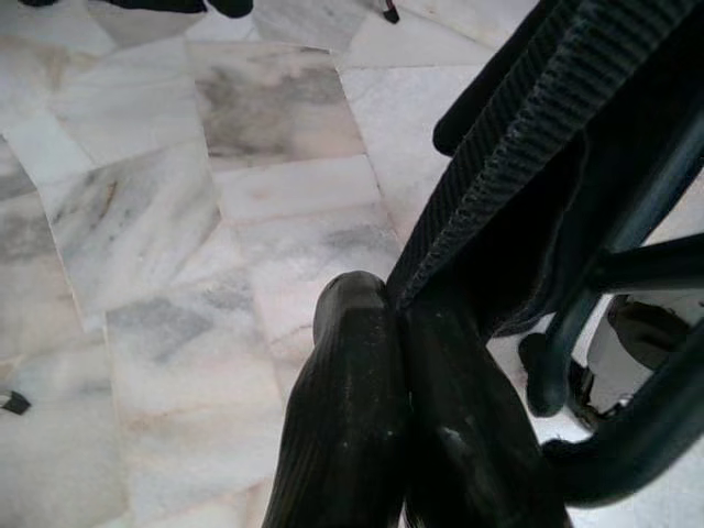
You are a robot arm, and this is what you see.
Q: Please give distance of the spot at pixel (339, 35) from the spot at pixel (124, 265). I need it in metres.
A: Looks like 0.673 m.
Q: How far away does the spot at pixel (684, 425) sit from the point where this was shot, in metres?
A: Its depth is about 0.085 m.
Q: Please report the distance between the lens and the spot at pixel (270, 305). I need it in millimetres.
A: The camera is 781 mm from the spot at pixel (270, 305).
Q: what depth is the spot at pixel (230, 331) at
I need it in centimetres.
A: Around 76.5 cm.
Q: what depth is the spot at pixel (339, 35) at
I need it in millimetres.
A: That's 1000 mm.
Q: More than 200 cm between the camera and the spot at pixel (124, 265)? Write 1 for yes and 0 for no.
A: 0
